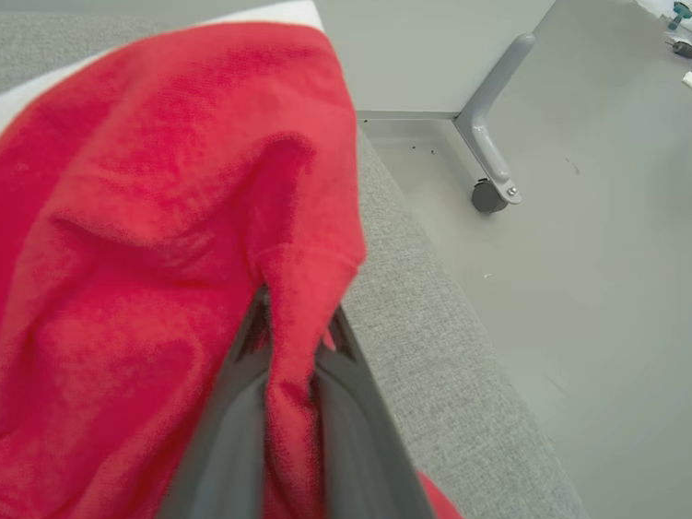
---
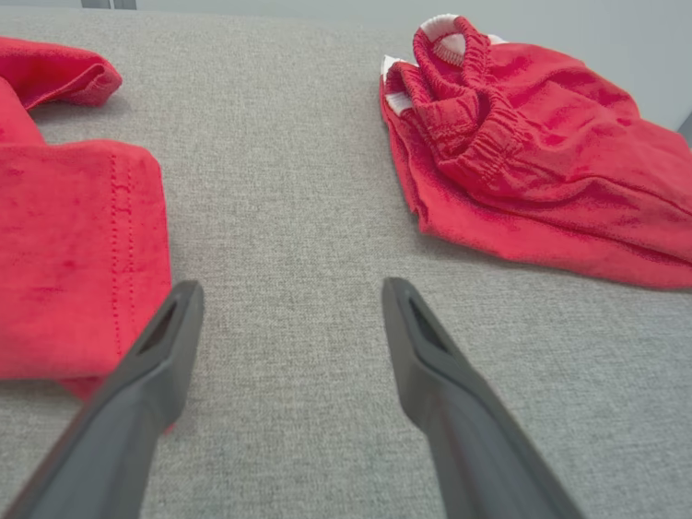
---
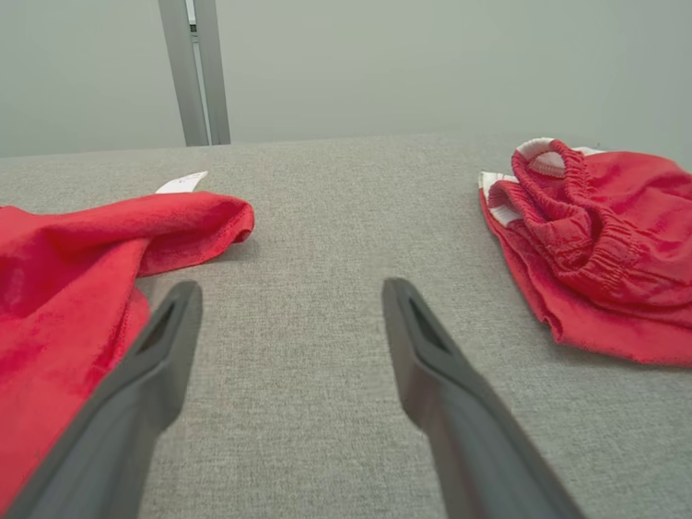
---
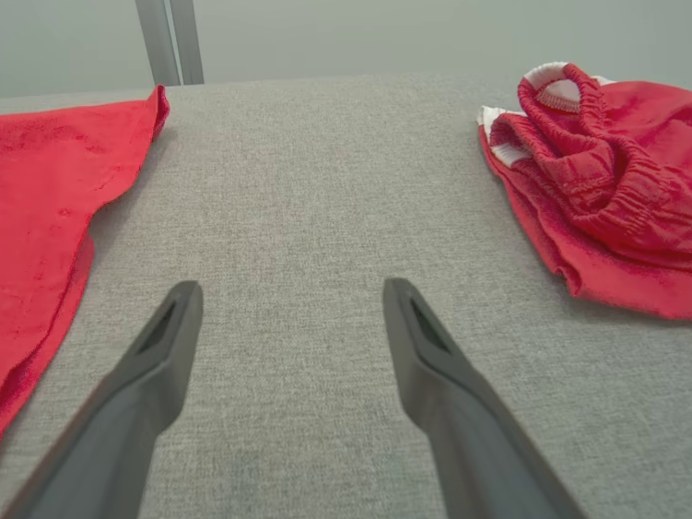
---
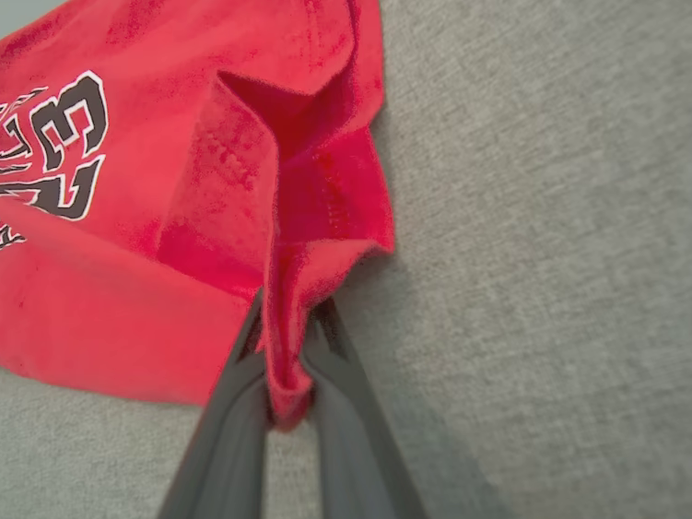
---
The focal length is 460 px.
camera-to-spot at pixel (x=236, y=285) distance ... 124mm
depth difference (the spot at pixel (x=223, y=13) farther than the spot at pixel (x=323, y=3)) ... 33mm
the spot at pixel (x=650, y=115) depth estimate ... 95mm
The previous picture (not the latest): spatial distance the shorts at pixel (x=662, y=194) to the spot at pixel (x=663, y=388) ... 79mm
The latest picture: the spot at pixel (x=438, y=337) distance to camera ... 101mm
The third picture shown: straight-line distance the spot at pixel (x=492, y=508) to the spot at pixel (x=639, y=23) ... 858mm
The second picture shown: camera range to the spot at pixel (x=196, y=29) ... 331mm
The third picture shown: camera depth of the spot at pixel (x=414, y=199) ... 345mm
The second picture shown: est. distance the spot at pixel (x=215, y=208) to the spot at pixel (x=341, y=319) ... 75mm
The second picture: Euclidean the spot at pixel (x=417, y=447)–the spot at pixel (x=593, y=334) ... 97mm
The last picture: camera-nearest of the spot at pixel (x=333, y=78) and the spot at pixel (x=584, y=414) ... the spot at pixel (x=584, y=414)
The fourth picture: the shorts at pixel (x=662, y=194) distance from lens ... 205mm
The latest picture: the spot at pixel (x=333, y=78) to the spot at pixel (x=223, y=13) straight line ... 78mm
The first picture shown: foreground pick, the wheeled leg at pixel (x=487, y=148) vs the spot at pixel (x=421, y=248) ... the spot at pixel (x=421, y=248)
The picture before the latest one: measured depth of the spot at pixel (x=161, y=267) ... 199mm
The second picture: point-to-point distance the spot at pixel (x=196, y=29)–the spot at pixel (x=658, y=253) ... 326mm
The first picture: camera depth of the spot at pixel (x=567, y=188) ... 1060mm
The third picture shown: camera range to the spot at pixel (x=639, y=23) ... 716mm
